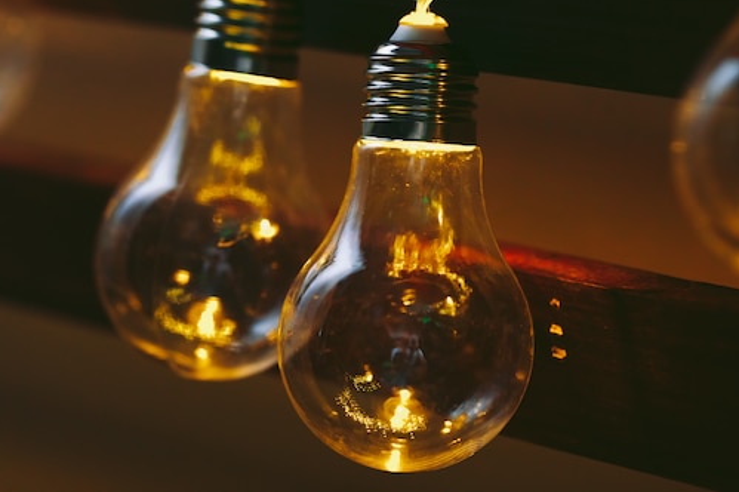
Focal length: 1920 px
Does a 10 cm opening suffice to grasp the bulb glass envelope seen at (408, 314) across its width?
yes
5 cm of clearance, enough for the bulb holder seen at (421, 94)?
yes
